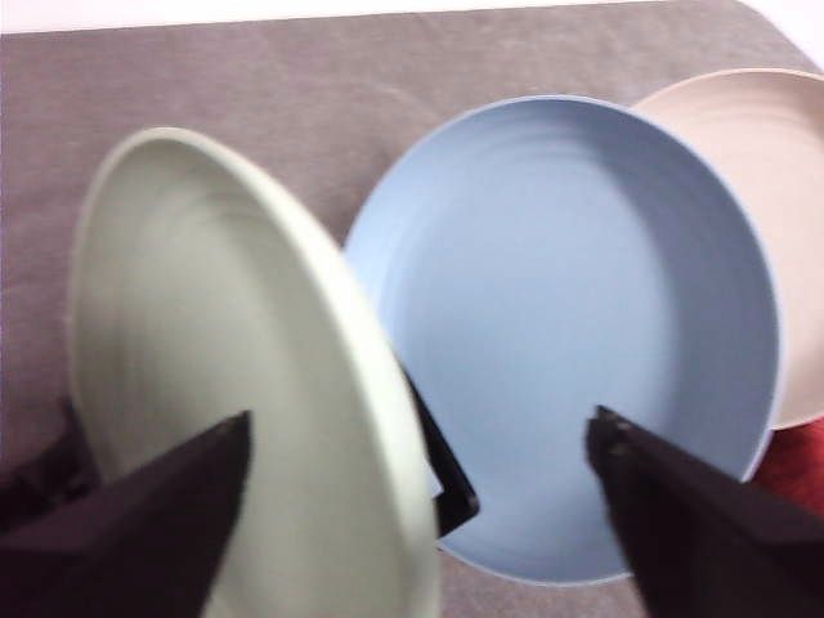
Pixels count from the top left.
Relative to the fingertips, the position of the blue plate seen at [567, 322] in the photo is higher.
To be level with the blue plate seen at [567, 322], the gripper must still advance 11.0 centimetres.
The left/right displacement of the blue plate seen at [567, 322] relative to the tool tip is 6.0 centimetres right.
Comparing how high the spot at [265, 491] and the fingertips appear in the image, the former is lower.
